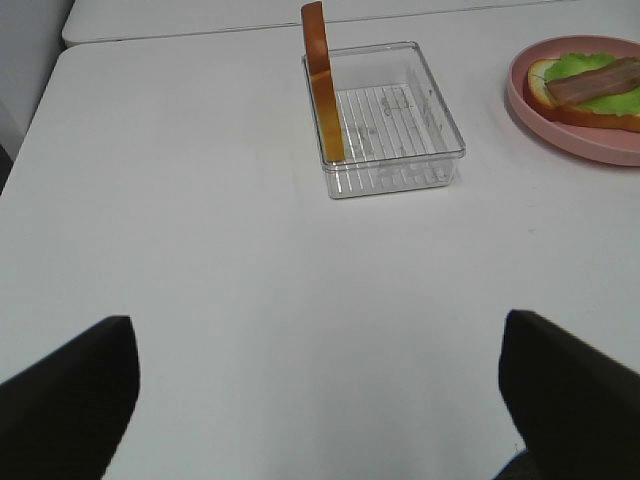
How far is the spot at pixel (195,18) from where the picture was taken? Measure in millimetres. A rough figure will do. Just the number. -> 718
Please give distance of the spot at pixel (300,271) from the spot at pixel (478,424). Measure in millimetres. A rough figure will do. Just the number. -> 181
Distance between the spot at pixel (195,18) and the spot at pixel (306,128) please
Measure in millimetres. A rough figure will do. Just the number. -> 296
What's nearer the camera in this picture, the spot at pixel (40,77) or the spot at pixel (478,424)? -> spot at pixel (478,424)
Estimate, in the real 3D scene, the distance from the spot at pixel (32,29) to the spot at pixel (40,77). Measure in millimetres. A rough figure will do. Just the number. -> 59
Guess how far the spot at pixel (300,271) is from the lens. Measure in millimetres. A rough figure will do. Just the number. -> 430
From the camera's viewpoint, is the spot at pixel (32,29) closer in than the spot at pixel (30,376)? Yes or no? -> no
